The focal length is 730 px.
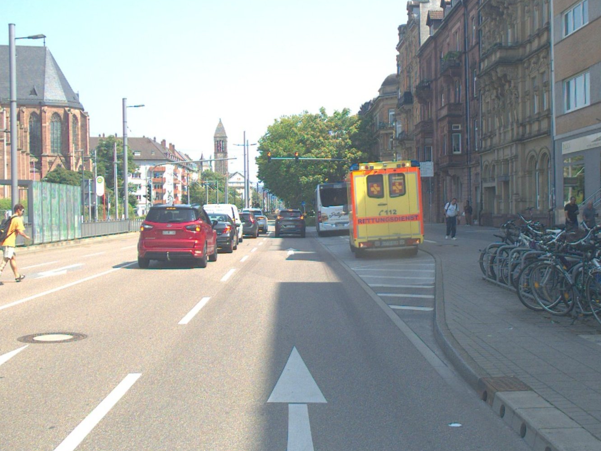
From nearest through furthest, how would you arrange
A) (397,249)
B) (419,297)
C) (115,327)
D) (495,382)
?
1. (495,382)
2. (115,327)
3. (419,297)
4. (397,249)

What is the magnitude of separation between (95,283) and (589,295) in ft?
32.9

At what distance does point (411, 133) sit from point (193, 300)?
67280 millimetres

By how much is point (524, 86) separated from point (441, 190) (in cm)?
2334

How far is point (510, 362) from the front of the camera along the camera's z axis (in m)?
6.84

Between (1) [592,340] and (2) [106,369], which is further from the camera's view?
(1) [592,340]

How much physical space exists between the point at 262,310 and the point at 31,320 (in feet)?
10.9

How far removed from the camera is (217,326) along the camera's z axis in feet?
31.8

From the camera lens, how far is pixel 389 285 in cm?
1469

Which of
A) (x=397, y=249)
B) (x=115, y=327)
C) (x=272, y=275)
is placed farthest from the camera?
(x=397, y=249)

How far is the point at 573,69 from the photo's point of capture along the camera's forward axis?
33.6 meters

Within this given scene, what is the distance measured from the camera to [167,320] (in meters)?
9.96

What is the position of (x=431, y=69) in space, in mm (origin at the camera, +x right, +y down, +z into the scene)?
(11830, -13403, 65690)

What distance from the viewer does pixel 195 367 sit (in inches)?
284

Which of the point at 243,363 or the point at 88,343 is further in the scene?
the point at 88,343

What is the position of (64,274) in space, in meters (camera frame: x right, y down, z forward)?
(-5.77, 1.14, 17.96)

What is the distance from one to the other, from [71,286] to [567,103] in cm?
2779

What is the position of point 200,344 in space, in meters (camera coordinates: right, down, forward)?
(-1.15, 1.30, 8.47)

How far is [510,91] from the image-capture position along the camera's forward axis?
4227cm

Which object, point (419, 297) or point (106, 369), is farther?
point (419, 297)

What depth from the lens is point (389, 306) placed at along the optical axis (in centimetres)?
1147

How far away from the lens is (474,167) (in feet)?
168

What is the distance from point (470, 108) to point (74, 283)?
4184 cm
